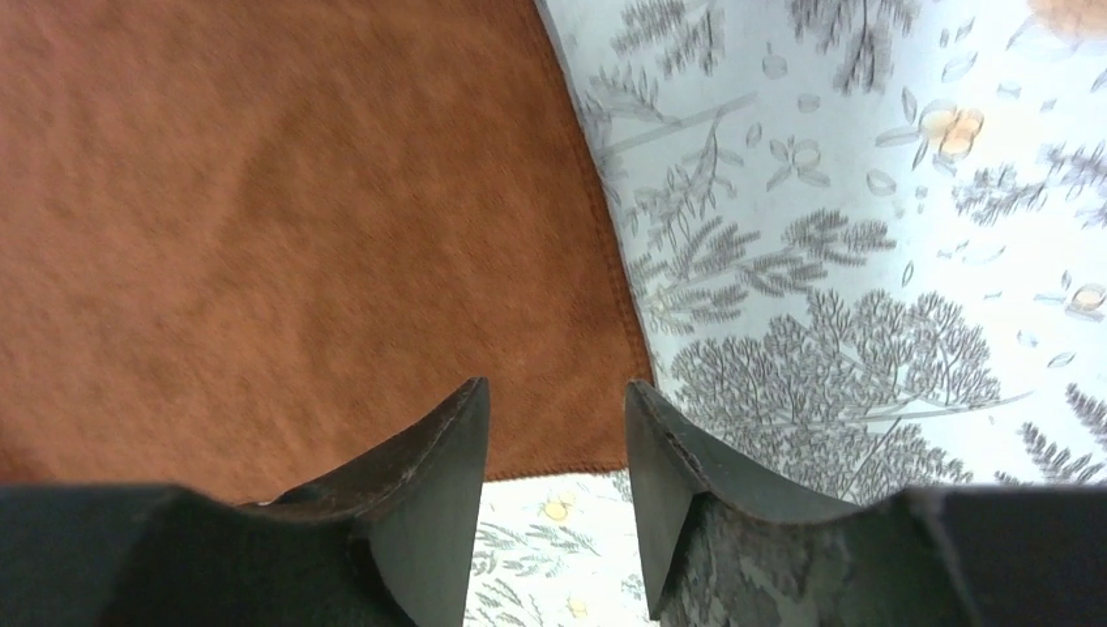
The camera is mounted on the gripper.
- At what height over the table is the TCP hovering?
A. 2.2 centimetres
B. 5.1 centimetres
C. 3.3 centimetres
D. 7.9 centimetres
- D. 7.9 centimetres
